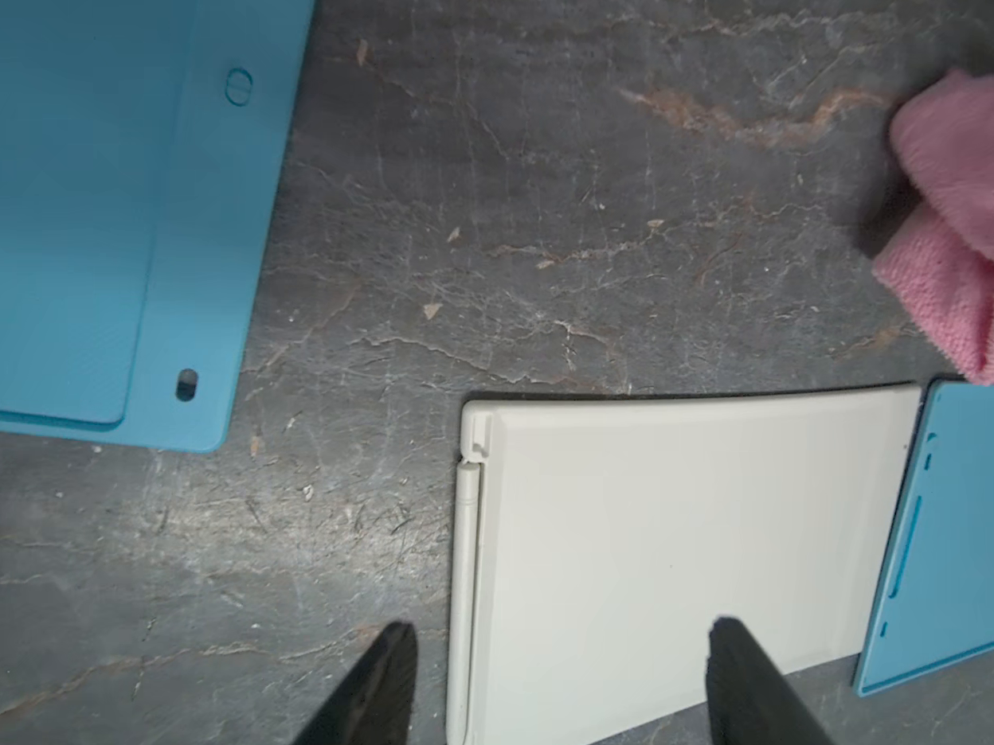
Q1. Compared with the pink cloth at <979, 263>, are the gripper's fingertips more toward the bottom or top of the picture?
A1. Bottom.

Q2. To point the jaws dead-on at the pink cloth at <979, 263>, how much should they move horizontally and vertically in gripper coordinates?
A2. Right 0.168 m; up 0.023 m.

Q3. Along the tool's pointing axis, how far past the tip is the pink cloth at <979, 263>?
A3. 0.142 m.

